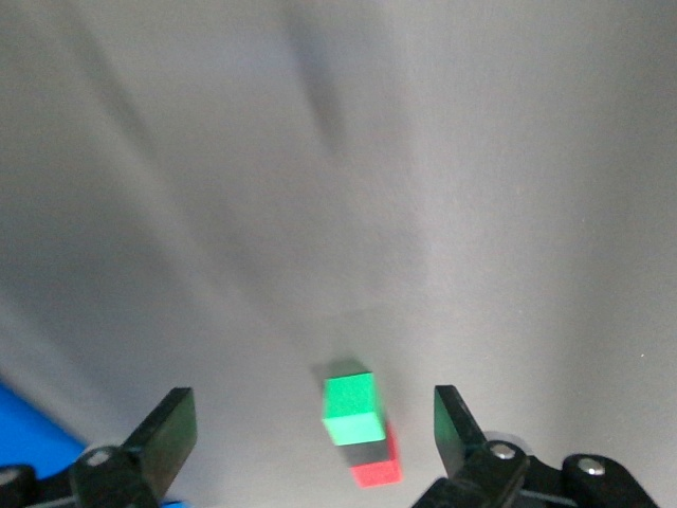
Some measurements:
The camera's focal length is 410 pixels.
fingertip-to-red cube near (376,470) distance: 22.4 centimetres
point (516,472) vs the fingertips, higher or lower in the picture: lower
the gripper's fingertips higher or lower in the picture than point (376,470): higher
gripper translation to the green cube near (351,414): 1.7 centimetres right, then 5.1 centimetres down, then 10.5 centimetres forward
